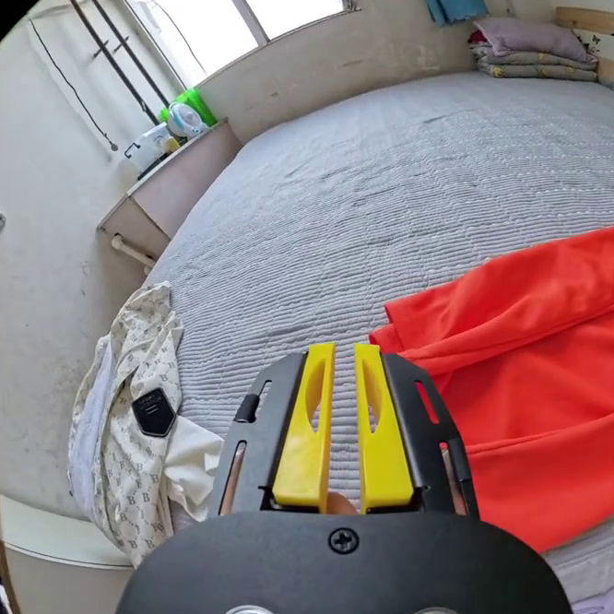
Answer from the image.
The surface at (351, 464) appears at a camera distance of twenty centimetres.
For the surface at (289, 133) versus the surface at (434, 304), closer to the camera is the surface at (434, 304).
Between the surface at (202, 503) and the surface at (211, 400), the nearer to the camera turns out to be the surface at (202, 503).
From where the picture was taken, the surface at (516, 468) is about twelve centimetres away.
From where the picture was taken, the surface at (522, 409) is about fifteen centimetres away.
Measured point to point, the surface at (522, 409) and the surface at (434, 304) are thirteen centimetres apart.
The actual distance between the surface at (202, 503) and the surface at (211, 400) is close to fourteen centimetres.
